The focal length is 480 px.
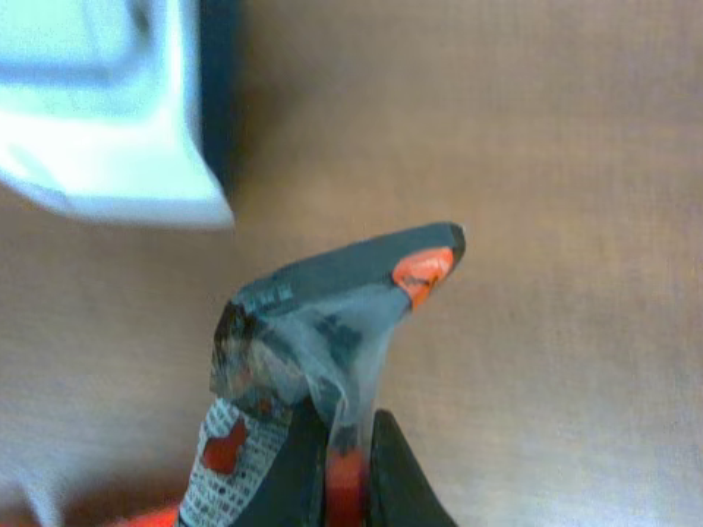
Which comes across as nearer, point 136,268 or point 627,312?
point 627,312

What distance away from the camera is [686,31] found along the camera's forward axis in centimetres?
19.6

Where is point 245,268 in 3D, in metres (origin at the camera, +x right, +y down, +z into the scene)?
(-0.046, 0.002, 0.204)

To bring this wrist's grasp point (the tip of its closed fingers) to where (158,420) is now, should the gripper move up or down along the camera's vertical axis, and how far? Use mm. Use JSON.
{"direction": "down", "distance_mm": 33}

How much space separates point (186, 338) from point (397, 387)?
92 mm

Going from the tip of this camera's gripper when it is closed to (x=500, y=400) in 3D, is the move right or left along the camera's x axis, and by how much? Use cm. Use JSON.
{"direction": "right", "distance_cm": 6.1}

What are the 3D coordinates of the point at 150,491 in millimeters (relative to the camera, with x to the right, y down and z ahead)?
(-85, 97, 199)

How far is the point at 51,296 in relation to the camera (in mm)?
211

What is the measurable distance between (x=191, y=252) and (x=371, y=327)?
0.137m

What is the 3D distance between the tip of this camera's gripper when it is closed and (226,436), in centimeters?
3.1

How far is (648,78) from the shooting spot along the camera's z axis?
19.5 cm

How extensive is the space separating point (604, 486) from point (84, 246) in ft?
0.783

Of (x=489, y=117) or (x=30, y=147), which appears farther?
(x=489, y=117)

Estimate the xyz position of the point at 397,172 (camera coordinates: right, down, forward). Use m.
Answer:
(0.019, -0.039, 0.201)

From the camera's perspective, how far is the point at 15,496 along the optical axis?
0.204m

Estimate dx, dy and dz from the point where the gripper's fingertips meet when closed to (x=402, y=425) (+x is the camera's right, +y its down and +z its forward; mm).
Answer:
(22, 31, 97)

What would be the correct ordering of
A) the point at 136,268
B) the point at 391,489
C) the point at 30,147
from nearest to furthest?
the point at 391,489
the point at 30,147
the point at 136,268

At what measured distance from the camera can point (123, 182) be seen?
19.1cm

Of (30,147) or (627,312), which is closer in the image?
(30,147)

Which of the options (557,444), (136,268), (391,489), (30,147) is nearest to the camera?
(391,489)

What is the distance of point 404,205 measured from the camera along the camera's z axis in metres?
0.200

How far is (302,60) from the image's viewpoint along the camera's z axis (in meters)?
0.210

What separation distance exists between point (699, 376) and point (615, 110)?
11.0 cm

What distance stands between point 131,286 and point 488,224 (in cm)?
15.6

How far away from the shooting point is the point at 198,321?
20.3cm

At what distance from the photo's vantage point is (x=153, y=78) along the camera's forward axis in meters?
0.144

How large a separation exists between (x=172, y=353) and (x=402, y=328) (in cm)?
9.9
